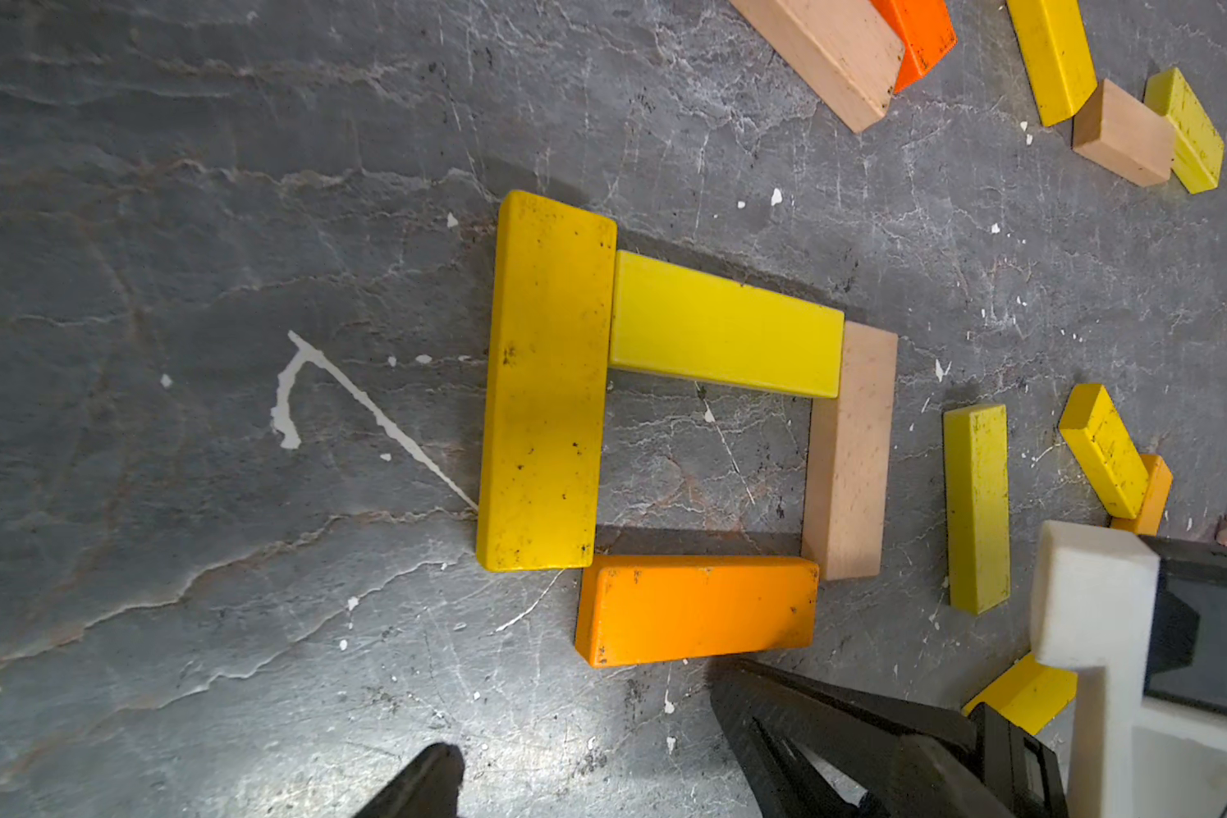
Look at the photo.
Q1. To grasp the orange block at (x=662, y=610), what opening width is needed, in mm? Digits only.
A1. 30

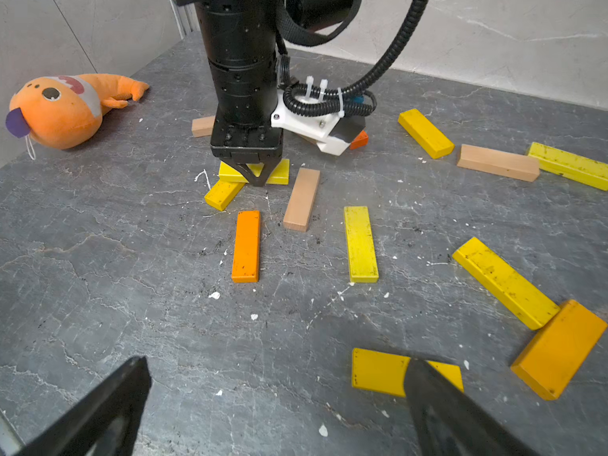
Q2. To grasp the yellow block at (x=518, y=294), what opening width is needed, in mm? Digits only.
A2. 33

